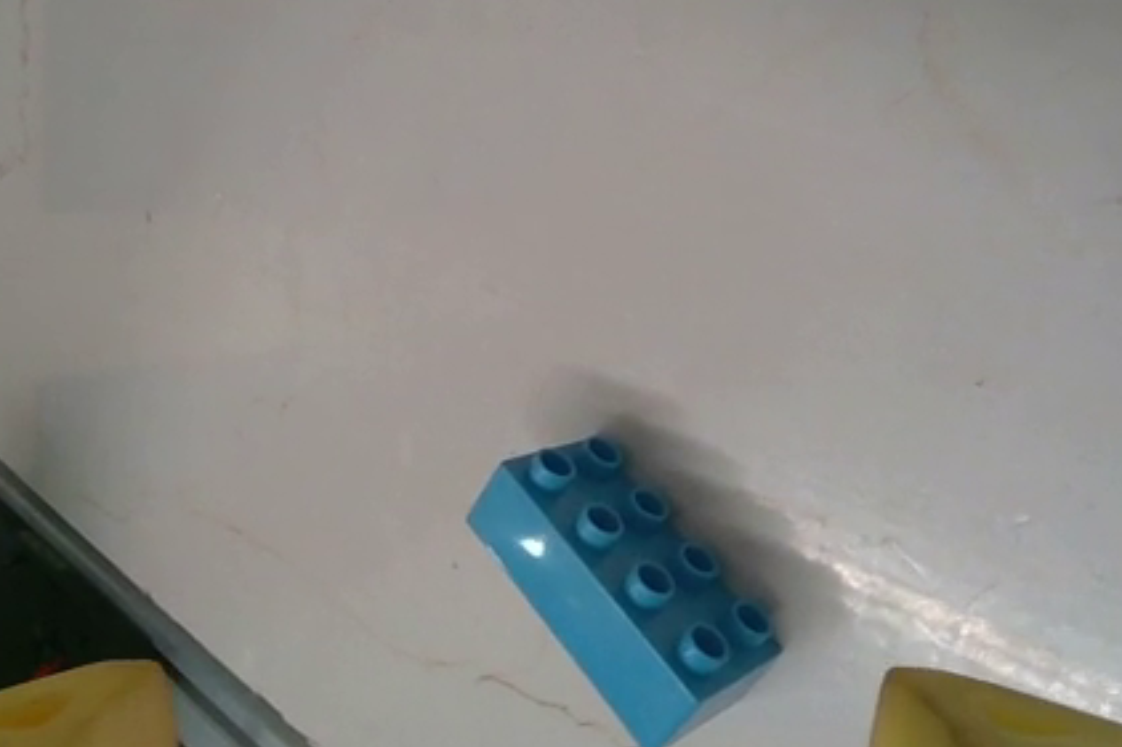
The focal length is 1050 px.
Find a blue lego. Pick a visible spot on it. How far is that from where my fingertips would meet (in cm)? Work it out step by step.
Where the fingertips would meet: at (522, 716), depth ≈ 9.4 cm
Blue lego: at (634, 596), depth ≈ 20.5 cm
Ahead = object depth - fingertip depth = 20.5 - 9.4 = 11.1 cm
Right of the fingertips ≈ 2.3 cm
Down from the fingertips ≈ 1.6 cm
Straight-line distance = sqrt(ahead^2 + right^2 + down^2) = sqrt(11.1^2 + 2.3^2 + 1.6^2) = 11.4 cm
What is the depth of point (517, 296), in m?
0.257
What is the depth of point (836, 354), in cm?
20.0
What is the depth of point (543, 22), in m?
0.243
